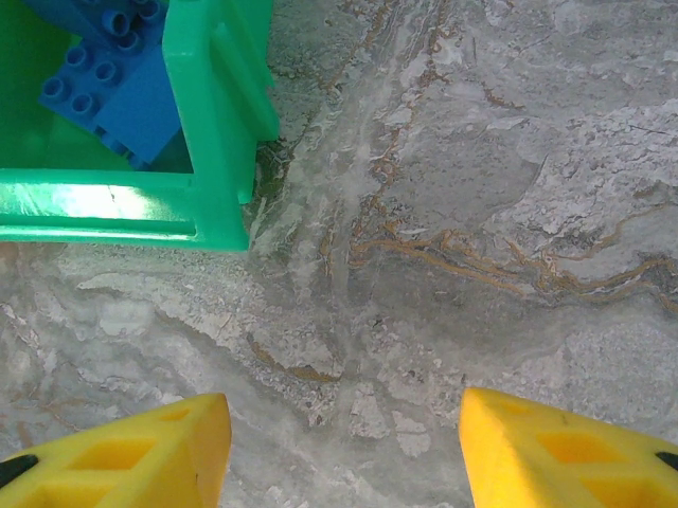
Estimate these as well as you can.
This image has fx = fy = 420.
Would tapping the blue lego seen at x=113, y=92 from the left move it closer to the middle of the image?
yes

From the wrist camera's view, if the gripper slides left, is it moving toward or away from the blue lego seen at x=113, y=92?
toward

